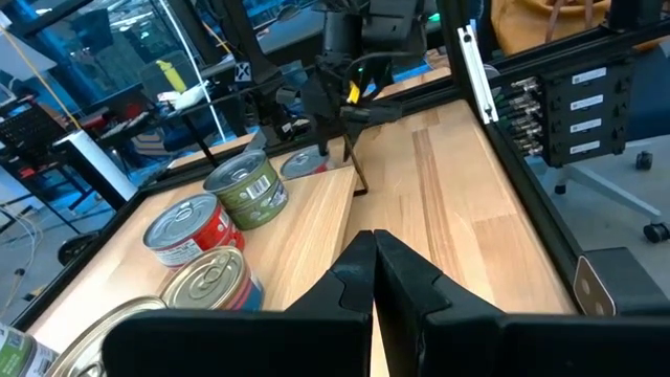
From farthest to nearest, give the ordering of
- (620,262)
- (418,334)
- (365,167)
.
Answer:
(365,167)
(620,262)
(418,334)

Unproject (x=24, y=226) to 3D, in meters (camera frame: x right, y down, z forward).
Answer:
(-3.450, 0.381, 3.697)

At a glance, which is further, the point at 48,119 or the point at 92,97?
the point at 92,97

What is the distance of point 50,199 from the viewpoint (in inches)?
139.40

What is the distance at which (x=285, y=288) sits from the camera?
1.022ft

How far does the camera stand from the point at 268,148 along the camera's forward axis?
679mm

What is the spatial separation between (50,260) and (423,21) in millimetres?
3731

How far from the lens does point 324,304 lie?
0.061 meters

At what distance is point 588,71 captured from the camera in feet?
1.689

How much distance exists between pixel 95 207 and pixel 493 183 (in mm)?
4257

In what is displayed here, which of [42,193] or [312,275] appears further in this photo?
[42,193]

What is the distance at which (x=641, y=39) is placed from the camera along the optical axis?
490 millimetres

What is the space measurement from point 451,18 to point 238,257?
46.5 cm

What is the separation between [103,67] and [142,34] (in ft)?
1.390

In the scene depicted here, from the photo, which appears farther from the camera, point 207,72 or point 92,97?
point 92,97

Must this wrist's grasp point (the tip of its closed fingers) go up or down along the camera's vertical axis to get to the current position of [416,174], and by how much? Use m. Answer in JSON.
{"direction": "up", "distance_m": 0.043}

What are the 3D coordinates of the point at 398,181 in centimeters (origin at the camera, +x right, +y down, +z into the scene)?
(8.2, -1.4, 45.6)

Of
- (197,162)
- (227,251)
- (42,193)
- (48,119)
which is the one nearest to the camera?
(227,251)

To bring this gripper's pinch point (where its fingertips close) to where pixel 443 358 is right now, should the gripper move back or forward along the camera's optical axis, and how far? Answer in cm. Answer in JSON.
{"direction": "back", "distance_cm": 5.9}

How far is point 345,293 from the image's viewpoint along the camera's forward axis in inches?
2.57

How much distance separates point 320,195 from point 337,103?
118mm

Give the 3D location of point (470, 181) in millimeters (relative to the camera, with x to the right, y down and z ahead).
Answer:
(158, -12, 401)

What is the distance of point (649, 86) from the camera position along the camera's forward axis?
0.834 m

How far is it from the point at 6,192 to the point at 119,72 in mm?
2114

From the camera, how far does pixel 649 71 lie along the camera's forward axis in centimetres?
87.0

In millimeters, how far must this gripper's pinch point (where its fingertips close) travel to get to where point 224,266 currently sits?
212

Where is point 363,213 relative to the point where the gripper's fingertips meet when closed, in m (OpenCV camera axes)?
(0.023, 0.007, 0.320)
